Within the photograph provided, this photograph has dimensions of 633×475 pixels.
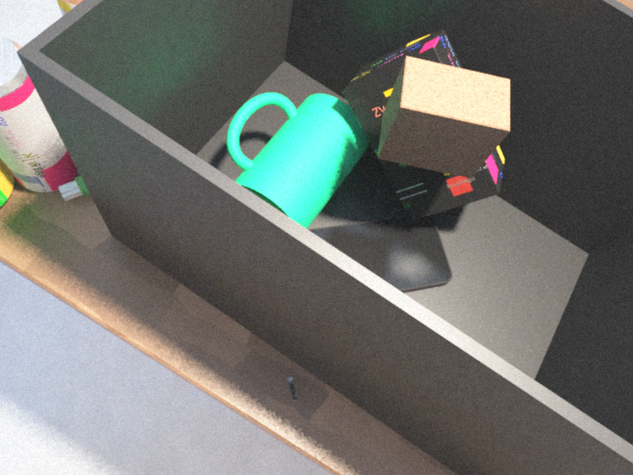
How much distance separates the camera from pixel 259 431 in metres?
1.142

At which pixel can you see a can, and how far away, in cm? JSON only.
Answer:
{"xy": [8, 111], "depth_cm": 34.8}

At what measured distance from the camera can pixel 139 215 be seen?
34.5cm

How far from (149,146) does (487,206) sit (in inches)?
14.49

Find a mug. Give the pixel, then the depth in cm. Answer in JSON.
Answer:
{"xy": [300, 153], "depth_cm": 41.7}

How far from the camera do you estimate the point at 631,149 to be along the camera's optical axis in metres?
0.397

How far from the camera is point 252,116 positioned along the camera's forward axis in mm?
512

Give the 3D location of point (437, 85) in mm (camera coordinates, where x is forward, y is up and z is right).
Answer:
(335, 98, 78)

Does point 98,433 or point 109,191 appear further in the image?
point 98,433

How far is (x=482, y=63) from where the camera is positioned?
0.414 m

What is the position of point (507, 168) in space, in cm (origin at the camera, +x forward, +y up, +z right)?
(48.5, 6.4, 17.9)

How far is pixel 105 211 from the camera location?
0.389 metres

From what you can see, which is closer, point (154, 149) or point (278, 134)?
point (154, 149)

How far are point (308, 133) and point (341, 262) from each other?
22.0 centimetres

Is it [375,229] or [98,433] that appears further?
[98,433]

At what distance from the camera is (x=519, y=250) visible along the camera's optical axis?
0.500 metres

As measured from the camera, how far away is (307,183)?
0.413m

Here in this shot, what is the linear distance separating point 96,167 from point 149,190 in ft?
0.155

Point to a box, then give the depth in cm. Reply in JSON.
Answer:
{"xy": [444, 117], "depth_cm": 32.7}

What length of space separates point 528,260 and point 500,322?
0.073 meters
